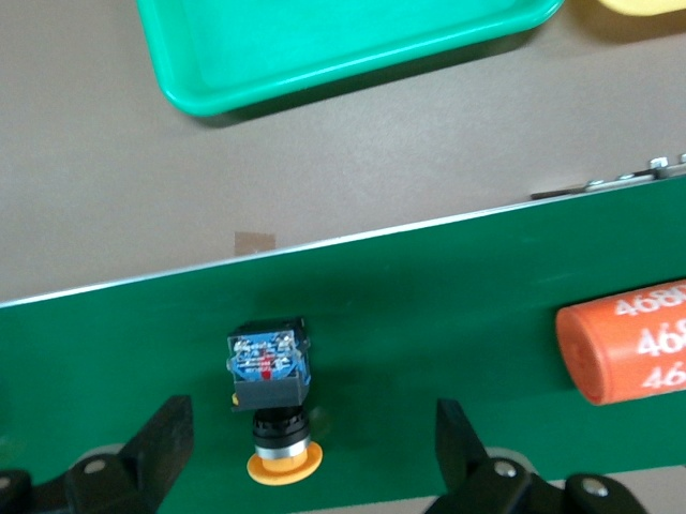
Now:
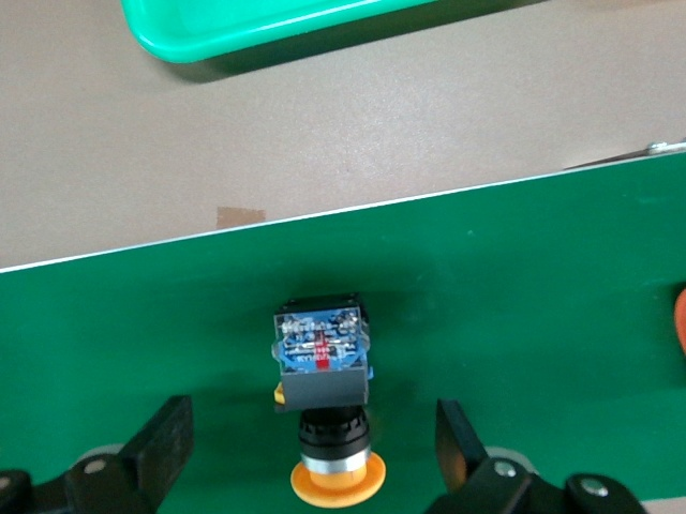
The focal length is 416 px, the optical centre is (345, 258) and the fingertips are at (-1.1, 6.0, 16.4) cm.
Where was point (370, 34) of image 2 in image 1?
[361, 84]
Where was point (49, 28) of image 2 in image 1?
[95, 86]
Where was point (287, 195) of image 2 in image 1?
[294, 221]
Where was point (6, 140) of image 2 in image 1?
[59, 180]
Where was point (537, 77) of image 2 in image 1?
[506, 116]
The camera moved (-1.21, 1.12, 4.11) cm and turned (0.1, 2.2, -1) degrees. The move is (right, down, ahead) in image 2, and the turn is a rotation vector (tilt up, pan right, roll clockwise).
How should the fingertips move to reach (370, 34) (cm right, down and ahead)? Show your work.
Same point in image 1: (361, 84)
Lens distortion: small
Without the rotation = (361, 84) rotated by (-0.1, -2.2, 1) degrees = (348, 85)
Shift in y = 85 - 34 = 51 px
Pixels from centre = 85 - 258 = -173 px
Depth = (focal length * move down - pixels from centre * move ahead) / shift = (416 * 1.12 - (-173) * 4.11) / 51 = (465.92 - (-711.03)) / 51 = 1176.95 / 51 = 23.1 cm
Right of the camera ≈ 1.4 cm
Down from the camera ≈ -12.6 cm
Offset = (right, down, depth) - fingertips = (1.4, -12.6, 23.1) - (-1.1, 6.0, 16.4) = (2.5, -18.6, 6.7) cm
Is that point where the fingertips would close? no
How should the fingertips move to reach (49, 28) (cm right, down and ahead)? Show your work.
Same point in image 1: (95, 86)
Lens distortion: small
Without the rotation = (95, 86) rotated by (-0.1, -2.2, 1) degrees = (76, 78)
Shift in y = 78 - 28 = 50 px
Pixels from centre = 78 - 258 = -180 px
Depth = (focal length * move down - pixels from centre * move ahead) / shift = (416 * 1.12 - (-180) * 4.11) / 50 = (465.92 - (-739.8)) / 50 = 1205.72 / 50 = 24.1 cm
Right of the camera ≈ -17.3 cm
Down from the camera ≈ -13.5 cm
Offset = (right, down, depth) - fingertips = (-17.3, -13.5, 24.1) - (-1.1, 6.0, 16.4) = (-16.2, -19.5, 7.7) cm
Is that point where the fingertips would close? no
